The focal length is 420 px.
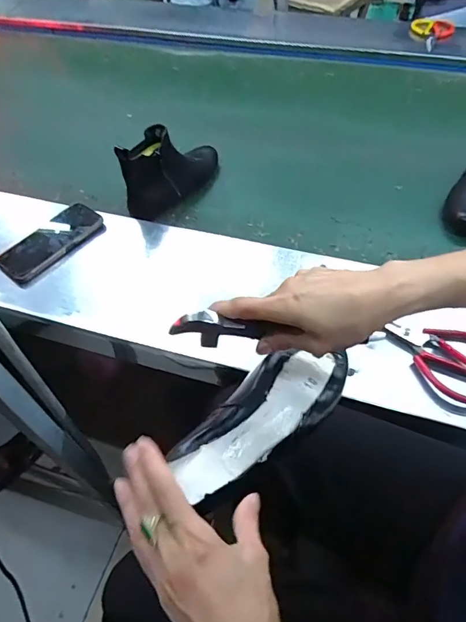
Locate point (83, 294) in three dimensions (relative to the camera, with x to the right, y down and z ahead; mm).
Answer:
(-225, -25, 636)

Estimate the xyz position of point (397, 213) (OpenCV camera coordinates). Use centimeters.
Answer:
(29.5, -17.4, 75.0)

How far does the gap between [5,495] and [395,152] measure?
1.32m

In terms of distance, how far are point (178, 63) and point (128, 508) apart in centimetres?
117.0

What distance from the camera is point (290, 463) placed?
0.48m

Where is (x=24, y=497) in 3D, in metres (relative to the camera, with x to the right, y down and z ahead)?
(-0.592, 0.531, 1.195)

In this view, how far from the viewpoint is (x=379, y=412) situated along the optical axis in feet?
1.65

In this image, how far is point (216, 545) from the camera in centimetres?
27.3

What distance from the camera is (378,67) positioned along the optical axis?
1072 mm

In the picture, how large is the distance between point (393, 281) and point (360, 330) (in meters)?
0.04

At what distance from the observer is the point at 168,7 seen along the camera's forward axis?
51.36 inches

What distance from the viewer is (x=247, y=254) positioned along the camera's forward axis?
2.170 feet

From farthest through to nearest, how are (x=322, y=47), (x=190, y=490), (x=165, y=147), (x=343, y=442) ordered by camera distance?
(x=322, y=47)
(x=165, y=147)
(x=343, y=442)
(x=190, y=490)

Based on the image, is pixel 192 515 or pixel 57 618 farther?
pixel 57 618

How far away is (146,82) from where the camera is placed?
1.08m

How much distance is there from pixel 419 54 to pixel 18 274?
1.10 metres

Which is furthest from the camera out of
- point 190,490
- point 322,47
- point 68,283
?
point 322,47

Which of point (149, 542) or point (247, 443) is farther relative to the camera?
point (247, 443)

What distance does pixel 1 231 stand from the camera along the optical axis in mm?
714

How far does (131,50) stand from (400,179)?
884mm

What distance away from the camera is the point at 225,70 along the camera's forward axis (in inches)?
44.08

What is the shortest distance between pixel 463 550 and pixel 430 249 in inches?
19.79

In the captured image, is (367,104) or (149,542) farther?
(367,104)
